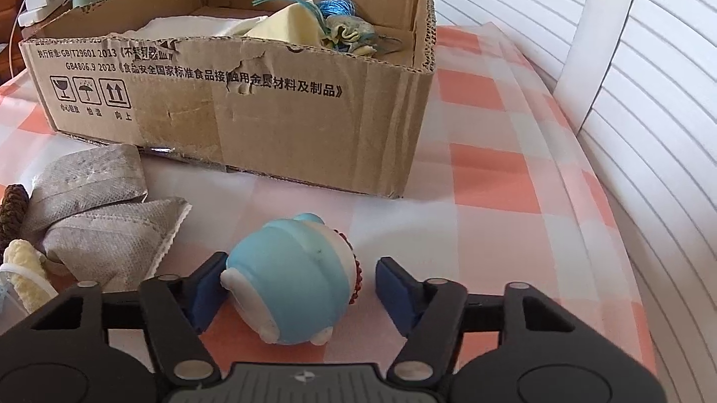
Looking at the picture, what's the actual width of the blue plush toy at (293, 276)?
around 4.4 centimetres
